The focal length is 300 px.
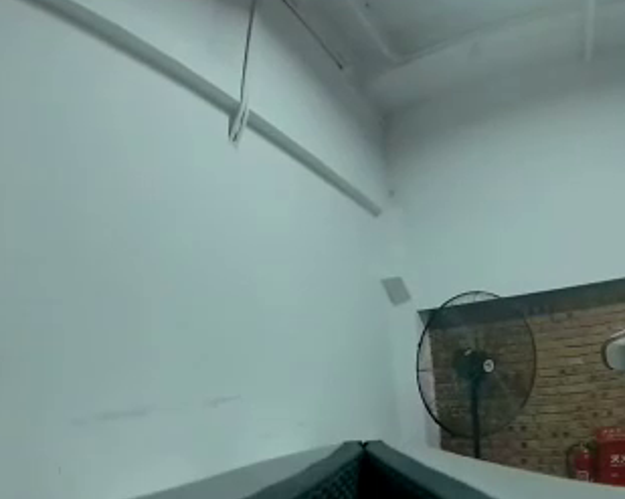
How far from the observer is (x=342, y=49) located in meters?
2.071

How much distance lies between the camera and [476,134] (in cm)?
198.3

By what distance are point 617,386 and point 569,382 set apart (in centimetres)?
31.0

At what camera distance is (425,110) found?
7.593 ft

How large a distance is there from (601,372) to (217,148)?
7.665ft

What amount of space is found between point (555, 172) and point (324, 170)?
4.770 ft

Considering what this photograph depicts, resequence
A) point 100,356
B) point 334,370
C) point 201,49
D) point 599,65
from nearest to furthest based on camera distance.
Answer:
point 100,356 < point 201,49 < point 334,370 < point 599,65

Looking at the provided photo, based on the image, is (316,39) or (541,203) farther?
(316,39)

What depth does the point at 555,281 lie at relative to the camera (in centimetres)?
143.0

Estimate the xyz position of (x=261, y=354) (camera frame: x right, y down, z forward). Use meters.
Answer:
(-0.189, 0.375, 1.060)

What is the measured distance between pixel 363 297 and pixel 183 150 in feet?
3.941

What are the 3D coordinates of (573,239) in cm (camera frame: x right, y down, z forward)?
(151.5, -10.7, 141.9)

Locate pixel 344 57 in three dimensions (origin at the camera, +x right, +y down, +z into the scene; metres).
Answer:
(0.201, -1.412, 2.083)

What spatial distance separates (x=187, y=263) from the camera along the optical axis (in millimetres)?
928

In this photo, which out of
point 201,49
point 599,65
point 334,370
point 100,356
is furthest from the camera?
point 599,65

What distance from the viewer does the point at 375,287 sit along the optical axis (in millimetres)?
1895

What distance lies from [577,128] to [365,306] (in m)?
1.858

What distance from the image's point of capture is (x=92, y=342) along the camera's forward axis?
65.2 centimetres

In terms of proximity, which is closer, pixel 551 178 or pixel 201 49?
pixel 201 49

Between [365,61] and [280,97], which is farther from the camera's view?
[365,61]

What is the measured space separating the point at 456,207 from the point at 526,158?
588 millimetres

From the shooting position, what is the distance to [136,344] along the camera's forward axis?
2.421ft

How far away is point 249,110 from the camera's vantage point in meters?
1.239
